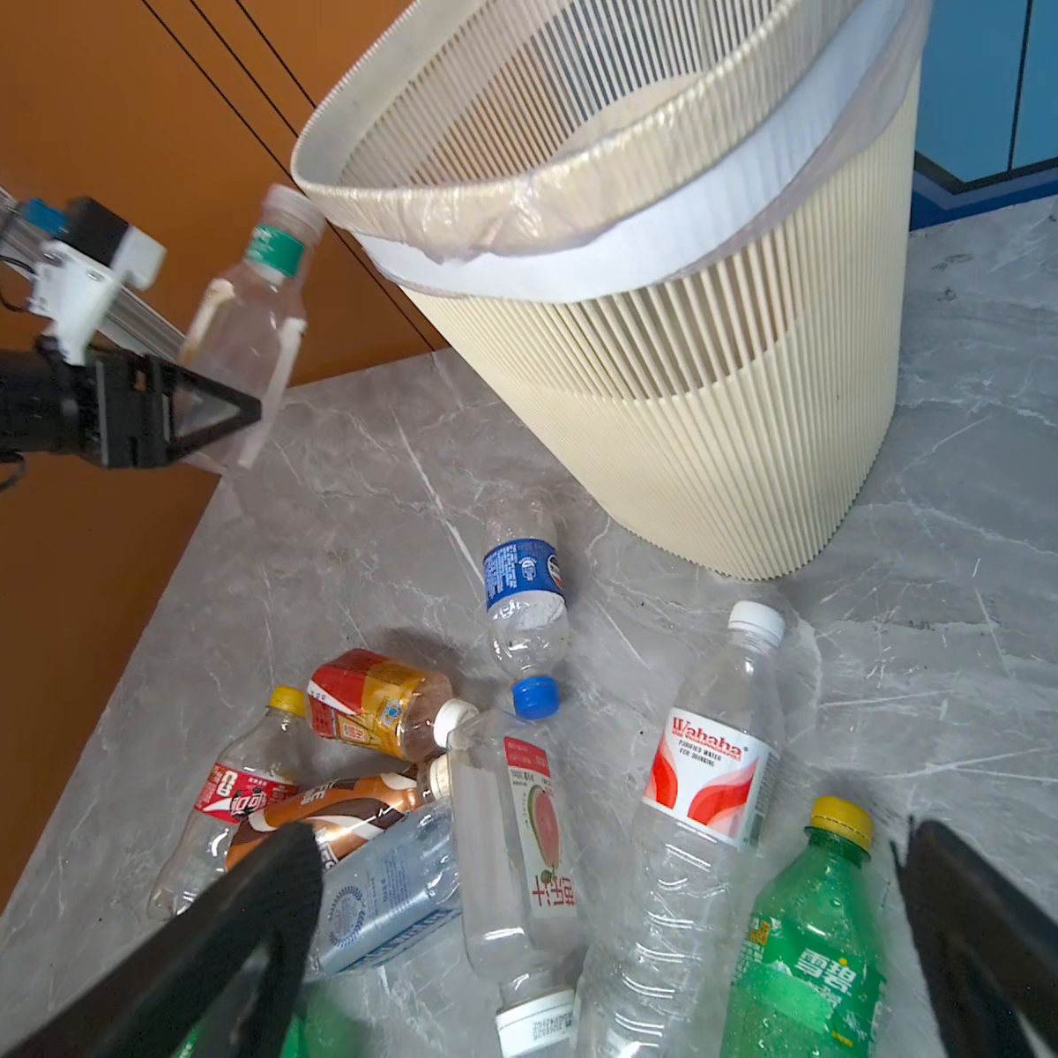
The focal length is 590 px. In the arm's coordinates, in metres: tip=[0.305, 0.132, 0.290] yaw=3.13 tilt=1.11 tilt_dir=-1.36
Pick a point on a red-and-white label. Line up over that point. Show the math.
Red-and-white label: pixel (713, 765)
Where the gripper would land: (812, 906)
Offset right in the image ≈ -0.036 m
Offset up in the image ≈ 0.058 m
Image right, in the arm's axes = (cos(yaw), sin(yaw)) = (cos(3.13), sin(3.13)) = (-1.000, 0.012)
Image up, in the arm's axes = (-sin(yaw), cos(yaw)) = (-0.012, -1.000)
Move = offset right × image right + offset up × image up = -0.036 × (-1.000, 0.012) + 0.058 × (-0.012, -1.000) = (0.035, -0.058) m
Goal = tip + move = (0.305, 0.132) + (0.035, -0.058) = (0.340, 0.074) m
Distance to move = √(0.035² + (-0.058)²) = 0.068 m
Already lined up (within 0.02 m)? 0.068 ≥ 0.02, so no
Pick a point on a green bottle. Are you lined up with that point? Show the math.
Green bottle: pixel (808, 972)
Where the gripper would land: (812, 906)
Offset right in the image ≈ -0.006 m
Offset up in the image ≈ -0.023 m
Image right, in the arm's axes = (cos(yaw), sin(yaw)) = (cos(3.13), sin(3.13)) = (-1.000, 0.012)
Image up, in the arm's axes = (-sin(yaw), cos(yaw)) = (-0.012, -1.000)
Move = offset right × image right + offset up × image up = -0.006 × (-1.000, 0.012) + (-0.023) × (-0.012, -1.000) = (0.006, 0.023) m
Goal = tip + move = (0.305, 0.132) + (0.006, 0.023) = (0.311, 0.155) m
Distance to move = √(0.006² + 0.023²) = 0.024 m
Lined up (within 0.02 m)? 0.024 ≥ 0.02, so no
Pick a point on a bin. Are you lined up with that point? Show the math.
Bin: pixel (620, 182)
Where the gripper would land: (812, 906)
Offset right in the image ≈ 0.012 m, ignoring height (the point only appears left of the landing spot because of the viewpoint)
Offset up in the image ≈ 0.151 m
Image right, in the arm's axes = (cos(yaw), sin(yaw)) = (cos(3.13), sin(3.13)) = (-1.000, 0.012)
Image up, in the arm's axes = (-sin(yaw), cos(yaw)) = (-0.012, -1.000)
Move = offset right × image right + offset up × image up = 0.012 × (-1.000, 0.012) + 0.151 × (-0.012, -1.000) = (-0.014, -0.151) m
Goal = tip + move = (0.305, 0.132) + (-0.014, -0.151) = (0.291, -0.019) m
Distance to move = √((-0.014)² + (-0.151)²) = 0.152 m
Lined up (within 0.02 m)? 0.152 ≥ 0.02, so no
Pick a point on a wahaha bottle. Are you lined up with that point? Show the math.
Wahaha bottle: pixel (649, 1004)
Where the gripper would land: (812, 906)
Offset right in the image ≈ -0.085 m
Offset up in the image ≈ -0.035 m
Image right, in the arm's axes = (cos(yaw), sin(yaw)) = (cos(3.13), sin(3.13)) = (-1.000, 0.012)
Image up, in the arm's axes = (-sin(yaw), cos(yaw)) = (-0.012, -1.000)
Move = offset right × image right + offset up × image up = -0.085 × (-1.000, 0.012) + (-0.035) × (-0.012, -1.000) = (0.085, 0.034) m
Goal = tip + move = (0.305, 0.132) + (0.085, 0.034) = (0.390, 0.166) m
Distance to move = √(0.085² + 0.034²) = 0.092 m
Lined up (within 0.02 m)? 0.092 ≥ 0.02, so no
